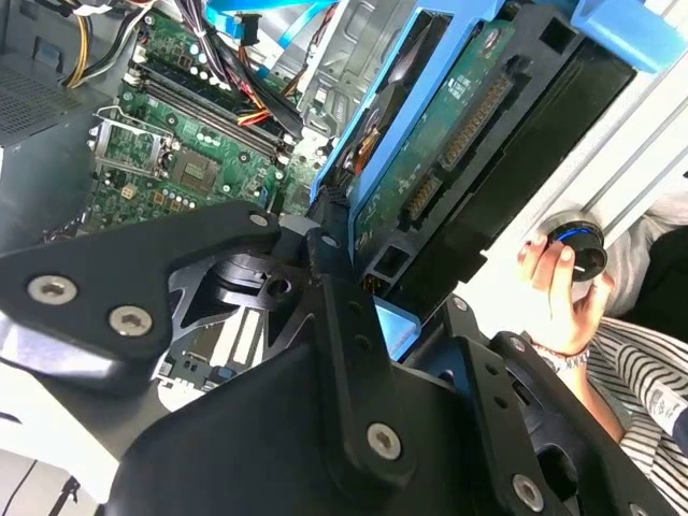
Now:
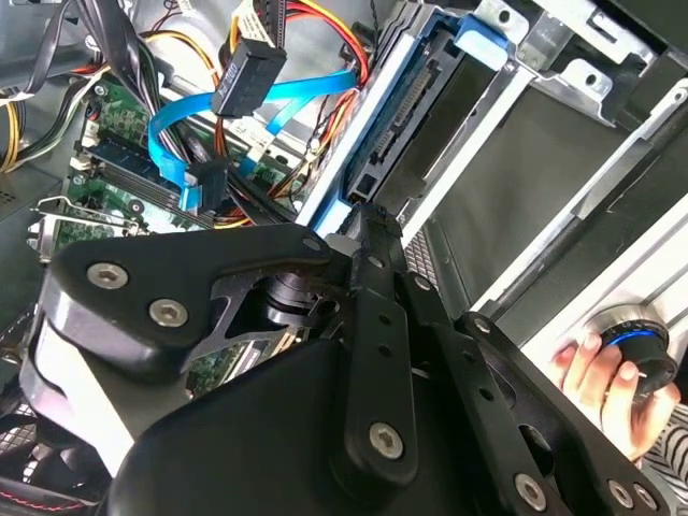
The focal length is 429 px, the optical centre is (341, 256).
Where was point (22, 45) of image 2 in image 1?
out of view
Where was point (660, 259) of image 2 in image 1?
[594, 169]
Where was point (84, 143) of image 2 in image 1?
[136, 60]
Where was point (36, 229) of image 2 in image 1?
[95, 132]
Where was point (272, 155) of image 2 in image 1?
[280, 76]
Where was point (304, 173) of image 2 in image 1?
[306, 76]
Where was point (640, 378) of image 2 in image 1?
[578, 266]
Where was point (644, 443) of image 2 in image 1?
[588, 329]
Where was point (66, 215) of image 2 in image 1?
[118, 122]
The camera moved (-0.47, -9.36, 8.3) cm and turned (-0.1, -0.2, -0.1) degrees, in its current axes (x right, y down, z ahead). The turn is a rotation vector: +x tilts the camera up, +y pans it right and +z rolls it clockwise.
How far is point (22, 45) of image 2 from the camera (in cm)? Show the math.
In image 1: out of view, so can't triangulate
Depth ≈ 19.5 cm
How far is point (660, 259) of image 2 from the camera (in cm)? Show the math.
In image 1: (594, 169)
Lens distortion: small
Corrected for the turn = (594, 169) rotated by (0.1, 0.2, 0.1) degrees = (596, 168)
Shift in y = 168 - 259 = -91 px
Pixels from centre = 168 - 256 = -88 px
Depth = (focal length * move down - pixels from centre * move ahead) / shift = (429 * (-9.36) - (-88) * 8.3) / (-91) = (-4015.44 - (-730.4)) / (-91) = -3285.04 / (-91) = 36.1 cm
